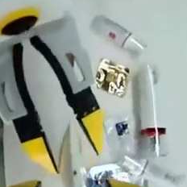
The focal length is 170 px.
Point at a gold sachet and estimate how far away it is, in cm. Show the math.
Pixel: (113, 77)
Edges: (96, 71), (128, 84)
Span in the image = √((128 - 96)² + (84 - 71)²) = 35 px
Real span ≈ 6.6 cm
Distance = focal length × real span / span in the image = 170 × 6.6 / 35 = 32.1 cm
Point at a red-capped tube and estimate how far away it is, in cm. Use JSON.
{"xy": [151, 110], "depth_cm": 26.8}
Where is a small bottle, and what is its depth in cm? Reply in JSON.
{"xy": [115, 35], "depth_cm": 32.2}
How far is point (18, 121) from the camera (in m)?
0.138
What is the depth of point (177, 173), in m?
0.258
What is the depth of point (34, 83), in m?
0.305
